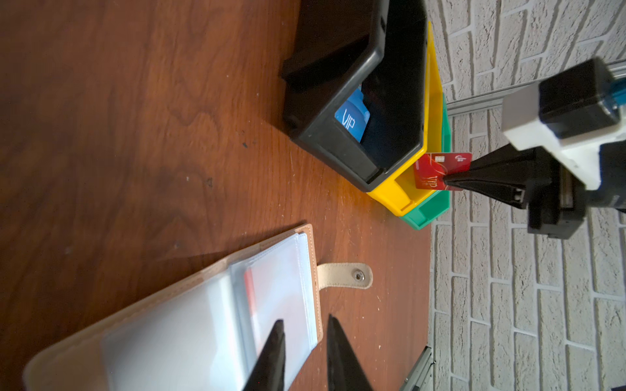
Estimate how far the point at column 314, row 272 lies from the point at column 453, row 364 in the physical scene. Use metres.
I get 0.755 metres.
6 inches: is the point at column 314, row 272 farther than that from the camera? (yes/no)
Yes.
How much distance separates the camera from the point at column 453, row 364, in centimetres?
I'd say 66.4 centimetres.
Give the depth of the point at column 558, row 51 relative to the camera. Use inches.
The camera is 21.5 inches from the point at column 558, row 51.
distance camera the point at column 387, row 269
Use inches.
The camera is 14.8 inches from the point at column 387, row 269.
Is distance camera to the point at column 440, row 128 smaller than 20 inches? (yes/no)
Yes.
